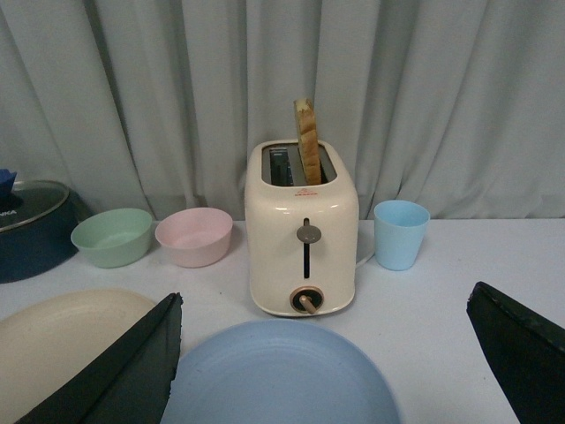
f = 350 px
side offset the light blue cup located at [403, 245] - Right by 6 in.
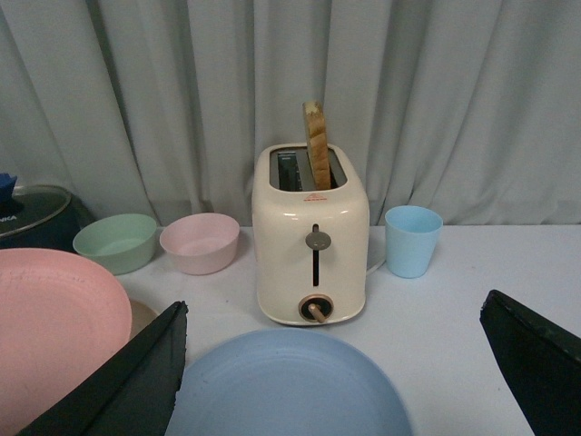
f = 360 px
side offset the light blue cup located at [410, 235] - Right by 6 in.
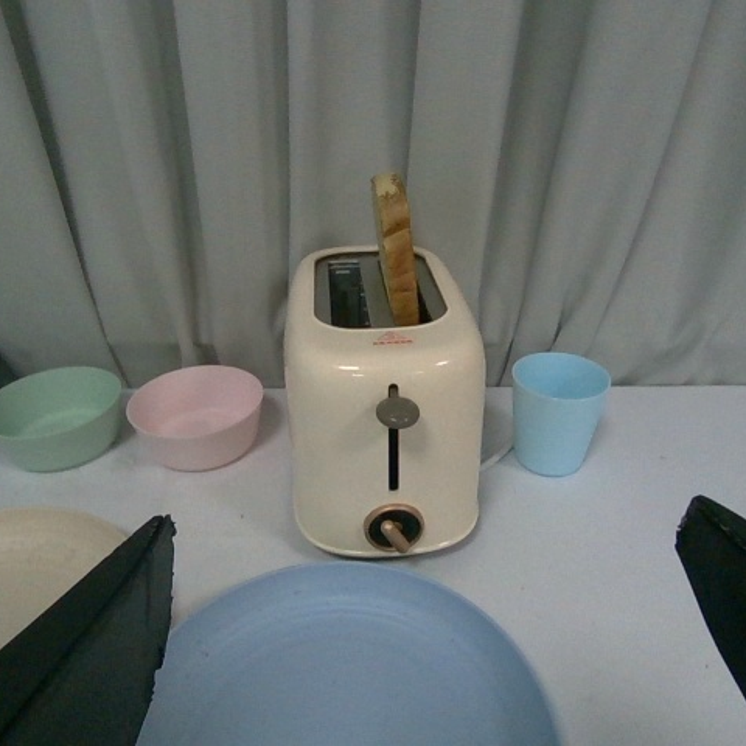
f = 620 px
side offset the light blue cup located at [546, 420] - Right by 6 in.
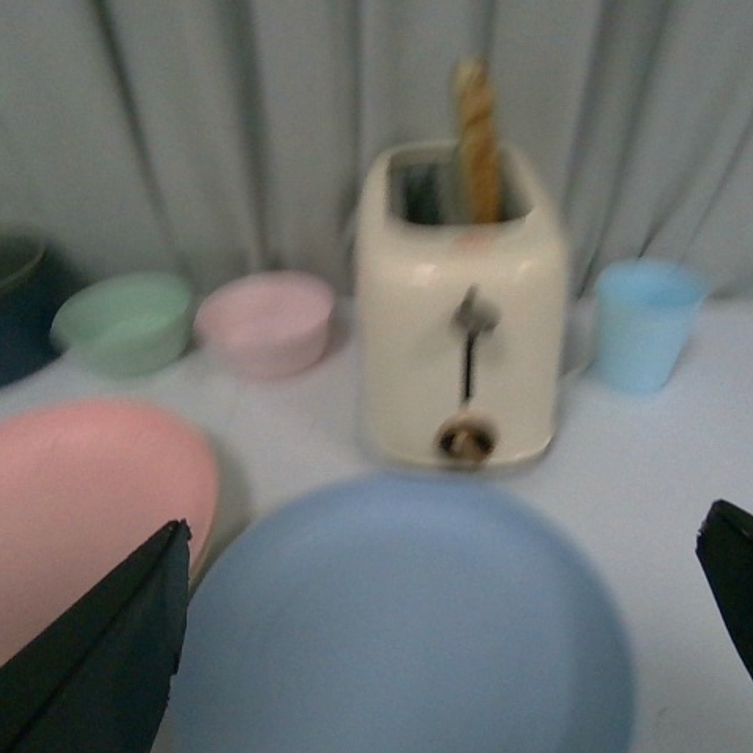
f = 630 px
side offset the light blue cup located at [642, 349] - Right by 8 in.
